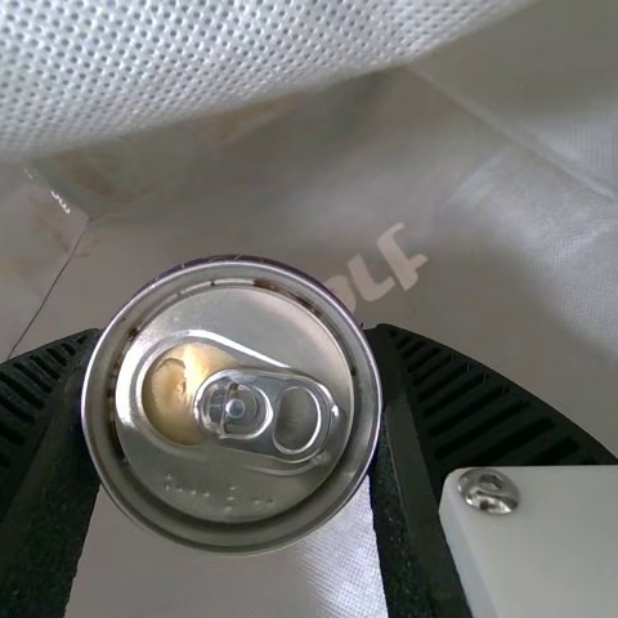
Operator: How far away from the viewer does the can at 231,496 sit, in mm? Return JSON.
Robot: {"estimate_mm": 93}
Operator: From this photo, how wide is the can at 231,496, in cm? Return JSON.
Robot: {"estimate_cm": 5.5}
